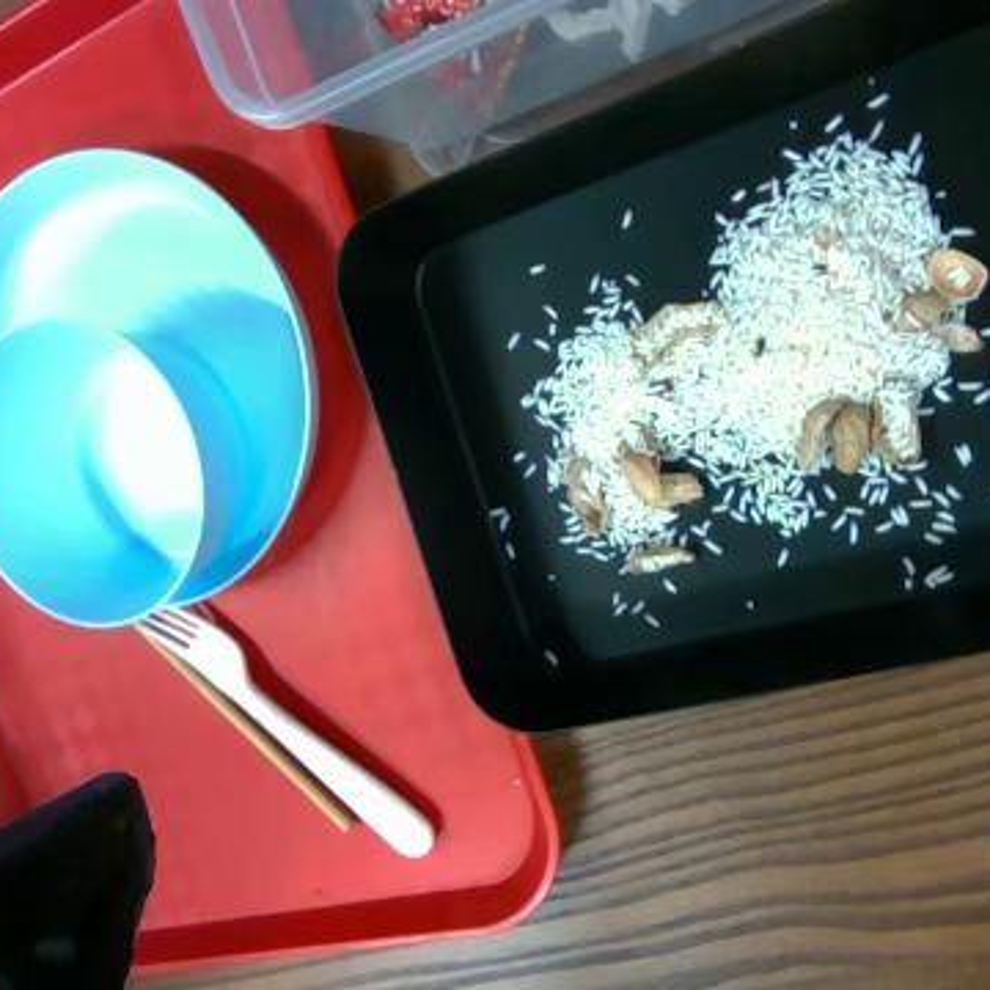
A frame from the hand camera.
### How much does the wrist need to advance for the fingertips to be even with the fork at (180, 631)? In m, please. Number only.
0.256

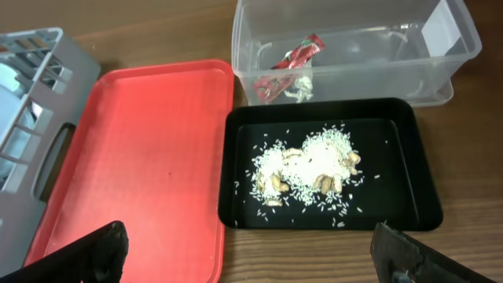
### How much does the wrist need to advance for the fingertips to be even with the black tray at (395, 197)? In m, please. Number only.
0.209

